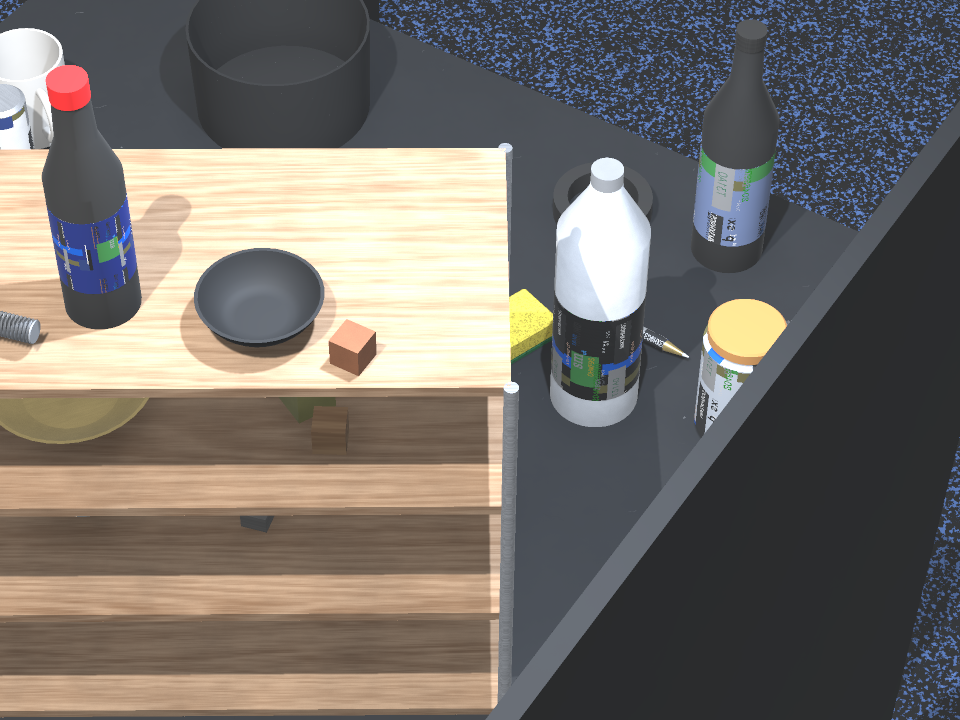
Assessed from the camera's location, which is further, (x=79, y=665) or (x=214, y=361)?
(x=79, y=665)

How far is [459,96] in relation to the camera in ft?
8.853

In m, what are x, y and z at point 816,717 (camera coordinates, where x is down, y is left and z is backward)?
(0.398, -0.374, -2.664)

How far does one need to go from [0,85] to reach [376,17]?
1610 millimetres

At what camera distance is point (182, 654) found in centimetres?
218.0

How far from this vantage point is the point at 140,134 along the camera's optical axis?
8.707 ft

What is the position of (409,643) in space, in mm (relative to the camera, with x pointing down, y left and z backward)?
(259, 64, -2189)

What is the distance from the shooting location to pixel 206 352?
183.9 centimetres

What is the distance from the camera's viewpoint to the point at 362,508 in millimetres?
1926

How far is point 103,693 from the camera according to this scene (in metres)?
2.151

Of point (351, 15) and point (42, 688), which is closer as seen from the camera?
point (42, 688)

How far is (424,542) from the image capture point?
82.03 inches

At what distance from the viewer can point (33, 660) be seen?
85.61 inches

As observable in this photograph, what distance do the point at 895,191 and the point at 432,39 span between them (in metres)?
2.233

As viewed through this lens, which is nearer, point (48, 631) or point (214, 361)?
point (214, 361)

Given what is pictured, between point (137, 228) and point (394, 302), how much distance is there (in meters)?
0.224

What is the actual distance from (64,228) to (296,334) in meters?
0.191

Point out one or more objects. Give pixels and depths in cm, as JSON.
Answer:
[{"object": "cube", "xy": [352, 347], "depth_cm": 180.8}]
